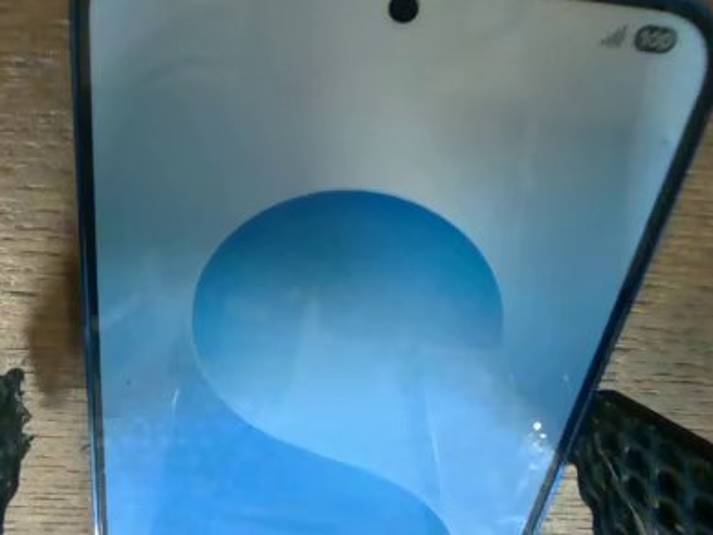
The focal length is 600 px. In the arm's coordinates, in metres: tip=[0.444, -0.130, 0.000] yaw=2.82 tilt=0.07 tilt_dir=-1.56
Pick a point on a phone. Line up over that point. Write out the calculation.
Phone: at (387, 131)
Going straight down, the gripper lands at: (303, 417)
Offset right in the image ~ 0.010 m
Offset up in the image ~ 0.049 m
Image right, in the arm's axes = (cos(yaw), sin(yaw)) = (cos(2.82), sin(2.82)) = (-0.949, 0.316)
Image up, in the arm's axes = (-sin(yaw), cos(yaw)) = (-0.316, -0.949)
Move = offset right * image right + offset up * image up = 0.010 * (-0.949, 0.316) + 0.049 * (-0.316, -0.949) = (-0.025, -0.043) m
Target = tip + move = (0.444, -0.130) + (-0.025, -0.043) = (0.419, -0.173) m
Distance to move = sqrt((-0.025)**2 + (-0.043)**2) = 0.050 m
Already lined up (within 0.02 m)? 0.050 >= 0.02, so no
